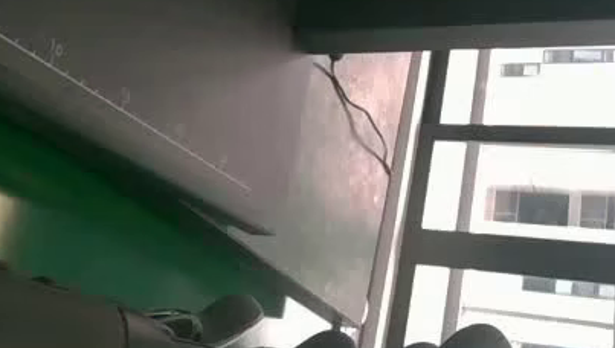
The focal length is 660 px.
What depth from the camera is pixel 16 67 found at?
0.28 metres

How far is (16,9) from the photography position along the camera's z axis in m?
0.28

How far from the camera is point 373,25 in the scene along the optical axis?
1.557ft

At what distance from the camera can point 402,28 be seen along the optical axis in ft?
1.53

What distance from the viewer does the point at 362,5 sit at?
482 millimetres

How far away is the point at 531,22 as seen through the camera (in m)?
0.43

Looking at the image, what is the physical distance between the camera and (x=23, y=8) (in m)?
0.28

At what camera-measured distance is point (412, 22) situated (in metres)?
0.46
